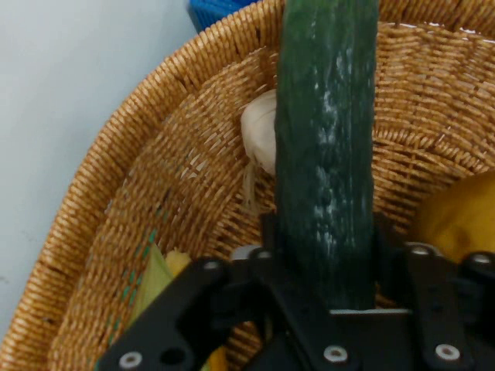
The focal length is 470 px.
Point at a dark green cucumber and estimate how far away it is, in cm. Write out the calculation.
Position in the image: (327, 154)
Edge pixels: (277, 154), (372, 155)
Size in pixels = √((372 − 277)² + (155 − 154)²) = 95 px
Actual size ≈ 3.4 cm
Depth = focal length × actual size / size in pixels = 470 × 3.4 / 95 = 16.8 cm
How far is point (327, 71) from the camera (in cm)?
15.7
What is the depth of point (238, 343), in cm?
23.2
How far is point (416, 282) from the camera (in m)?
0.12
